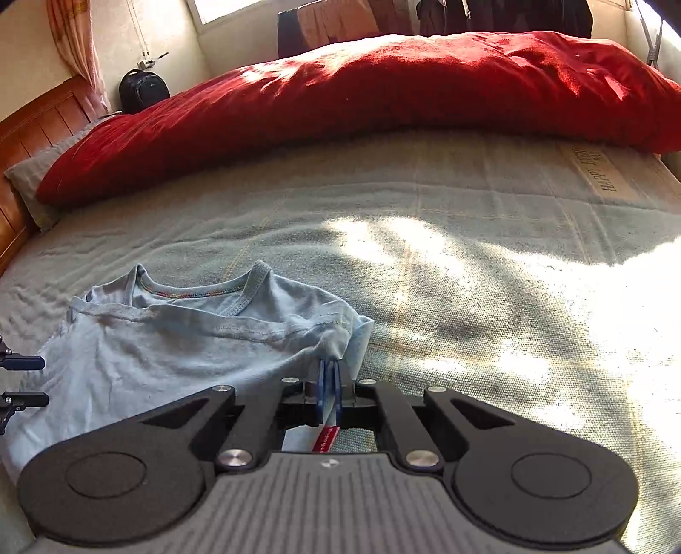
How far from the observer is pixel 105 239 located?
465 mm

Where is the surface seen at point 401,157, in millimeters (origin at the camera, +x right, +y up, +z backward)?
(90, 167, -359)

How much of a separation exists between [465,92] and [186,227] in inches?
16.94

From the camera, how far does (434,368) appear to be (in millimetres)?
165

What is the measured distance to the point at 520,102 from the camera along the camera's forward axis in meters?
0.338

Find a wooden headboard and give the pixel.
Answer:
[26,141]

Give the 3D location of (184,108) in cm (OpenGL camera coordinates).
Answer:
(-32.3, 41.4, -57.1)

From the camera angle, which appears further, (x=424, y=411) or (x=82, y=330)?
(x=82, y=330)

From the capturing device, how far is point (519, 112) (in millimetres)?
348

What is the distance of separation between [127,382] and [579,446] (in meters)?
0.264

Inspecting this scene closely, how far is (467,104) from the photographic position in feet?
1.209

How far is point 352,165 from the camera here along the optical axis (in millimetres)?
369

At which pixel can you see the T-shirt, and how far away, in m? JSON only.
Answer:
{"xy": [170, 350], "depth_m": 0.216}

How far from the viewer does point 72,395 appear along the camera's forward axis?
202 millimetres

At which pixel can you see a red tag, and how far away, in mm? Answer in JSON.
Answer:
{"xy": [326, 439], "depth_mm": 130}

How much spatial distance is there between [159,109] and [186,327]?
2.575 ft

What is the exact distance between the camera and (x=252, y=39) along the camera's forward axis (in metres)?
1.685

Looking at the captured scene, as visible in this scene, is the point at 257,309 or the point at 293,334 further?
the point at 257,309

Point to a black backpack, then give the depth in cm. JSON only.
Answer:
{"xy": [143, 90], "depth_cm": 131.5}

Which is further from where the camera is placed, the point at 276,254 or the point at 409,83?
the point at 409,83

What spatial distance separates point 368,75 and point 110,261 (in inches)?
18.64
